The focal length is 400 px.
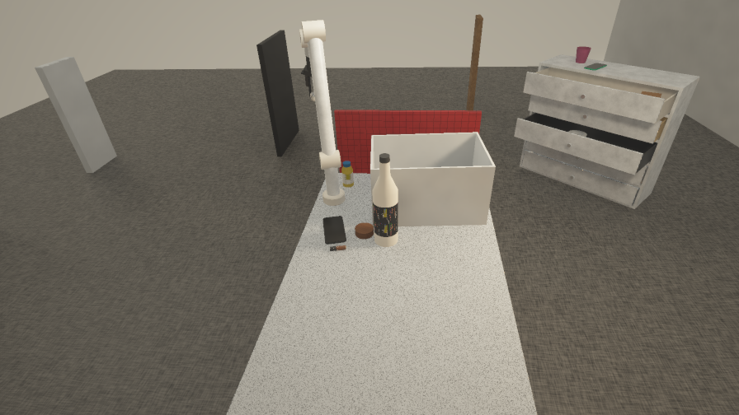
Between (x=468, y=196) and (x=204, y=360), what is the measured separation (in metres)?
1.33

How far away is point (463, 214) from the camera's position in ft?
4.29

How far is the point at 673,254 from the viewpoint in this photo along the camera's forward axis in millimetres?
2175

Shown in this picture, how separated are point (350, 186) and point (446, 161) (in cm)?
38.0

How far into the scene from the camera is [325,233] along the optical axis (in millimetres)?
1312

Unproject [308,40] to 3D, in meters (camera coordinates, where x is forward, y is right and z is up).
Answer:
(1.251, -0.190, 0.524)

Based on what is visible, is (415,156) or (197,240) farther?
(197,240)

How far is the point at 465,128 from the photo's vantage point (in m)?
1.78

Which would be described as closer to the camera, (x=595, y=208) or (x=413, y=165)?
(x=413, y=165)

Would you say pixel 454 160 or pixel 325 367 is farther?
pixel 454 160

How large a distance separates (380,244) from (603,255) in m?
1.57

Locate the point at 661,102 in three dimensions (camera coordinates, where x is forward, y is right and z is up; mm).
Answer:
(2048, 1503, 540)

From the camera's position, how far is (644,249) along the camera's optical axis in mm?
2218

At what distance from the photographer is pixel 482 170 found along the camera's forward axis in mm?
1217

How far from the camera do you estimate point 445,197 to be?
1272mm

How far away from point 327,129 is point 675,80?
6.888 feet

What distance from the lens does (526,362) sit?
1664 millimetres
